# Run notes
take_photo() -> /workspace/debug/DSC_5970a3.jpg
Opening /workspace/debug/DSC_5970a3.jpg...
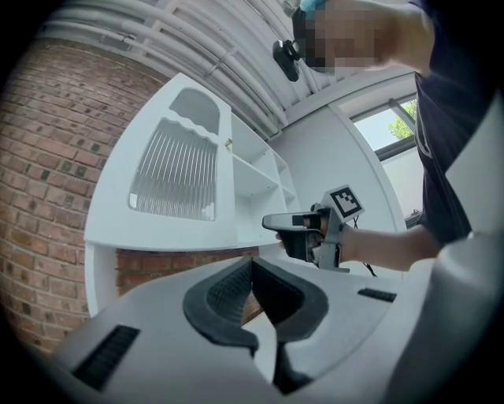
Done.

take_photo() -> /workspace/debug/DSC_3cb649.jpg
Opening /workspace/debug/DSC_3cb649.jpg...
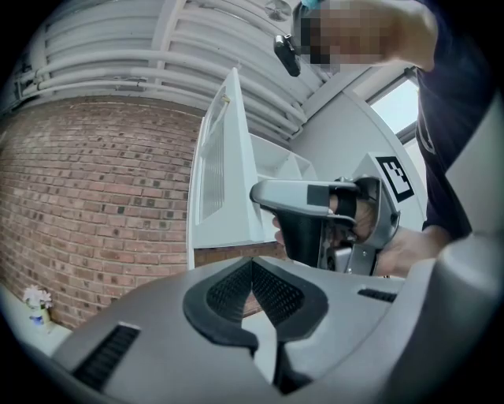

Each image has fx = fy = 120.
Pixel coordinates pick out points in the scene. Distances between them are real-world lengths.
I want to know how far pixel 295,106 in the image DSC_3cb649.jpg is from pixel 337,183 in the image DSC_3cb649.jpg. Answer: The segment joining pixel 295,106 in the image DSC_3cb649.jpg and pixel 337,183 in the image DSC_3cb649.jpg has a length of 1.874 m.
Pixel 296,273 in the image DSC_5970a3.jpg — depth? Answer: Pixel 296,273 in the image DSC_5970a3.jpg sits 0.074 m from the camera.
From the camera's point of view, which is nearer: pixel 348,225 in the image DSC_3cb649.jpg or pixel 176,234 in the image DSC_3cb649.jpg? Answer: Of pixel 348,225 in the image DSC_3cb649.jpg and pixel 176,234 in the image DSC_3cb649.jpg, the one in front from the camera's view is pixel 348,225 in the image DSC_3cb649.jpg.
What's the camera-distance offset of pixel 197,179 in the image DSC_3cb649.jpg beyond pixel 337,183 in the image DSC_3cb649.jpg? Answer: The front-to-back separation from pixel 337,183 in the image DSC_3cb649.jpg back to pixel 197,179 in the image DSC_3cb649.jpg is 0.295 m.
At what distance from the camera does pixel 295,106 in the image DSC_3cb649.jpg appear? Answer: The camera sees pixel 295,106 in the image DSC_3cb649.jpg at a depth of 1.350 m.
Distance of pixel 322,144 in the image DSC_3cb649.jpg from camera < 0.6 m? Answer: no
